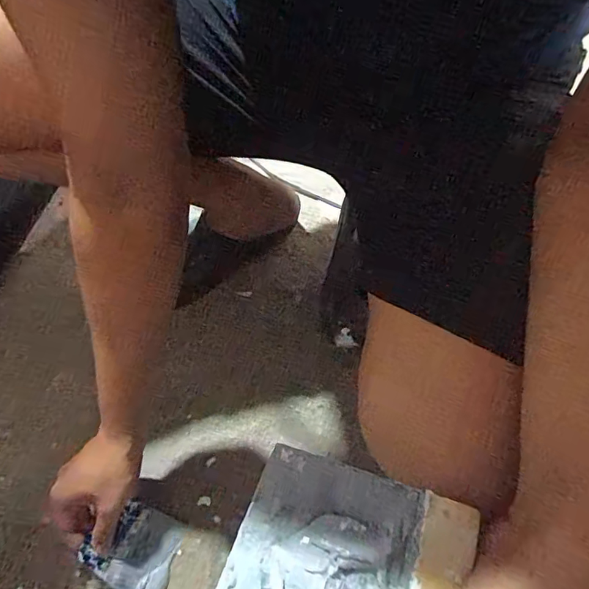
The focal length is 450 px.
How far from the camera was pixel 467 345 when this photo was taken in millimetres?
314

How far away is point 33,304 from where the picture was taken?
2.269 feet

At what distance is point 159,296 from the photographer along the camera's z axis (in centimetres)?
45.5

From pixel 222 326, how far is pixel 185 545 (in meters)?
0.296

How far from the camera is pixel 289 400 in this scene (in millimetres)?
627

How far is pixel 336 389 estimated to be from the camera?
24.82 inches

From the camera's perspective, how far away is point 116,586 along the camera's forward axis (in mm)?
490

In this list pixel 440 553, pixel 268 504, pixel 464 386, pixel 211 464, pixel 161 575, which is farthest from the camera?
pixel 211 464

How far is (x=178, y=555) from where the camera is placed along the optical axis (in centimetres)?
52.7

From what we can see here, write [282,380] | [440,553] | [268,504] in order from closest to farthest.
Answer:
1. [440,553]
2. [268,504]
3. [282,380]

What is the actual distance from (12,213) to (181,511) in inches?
19.92

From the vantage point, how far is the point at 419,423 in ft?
1.078

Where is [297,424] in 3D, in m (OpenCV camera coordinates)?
(0.004, 0.177, 0.610)

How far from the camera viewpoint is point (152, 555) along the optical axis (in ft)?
1.685

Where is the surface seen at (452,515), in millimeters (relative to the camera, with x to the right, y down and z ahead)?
(81, 113, 228)

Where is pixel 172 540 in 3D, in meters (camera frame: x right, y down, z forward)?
(-0.145, 0.292, 0.528)

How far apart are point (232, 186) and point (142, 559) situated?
20.27 inches

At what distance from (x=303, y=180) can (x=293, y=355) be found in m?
0.354

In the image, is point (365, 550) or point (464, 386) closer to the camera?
point (365, 550)

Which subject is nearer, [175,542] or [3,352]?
[175,542]

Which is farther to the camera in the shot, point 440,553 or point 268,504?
point 268,504

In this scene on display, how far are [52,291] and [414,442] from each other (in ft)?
2.000

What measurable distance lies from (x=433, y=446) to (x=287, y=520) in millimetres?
130
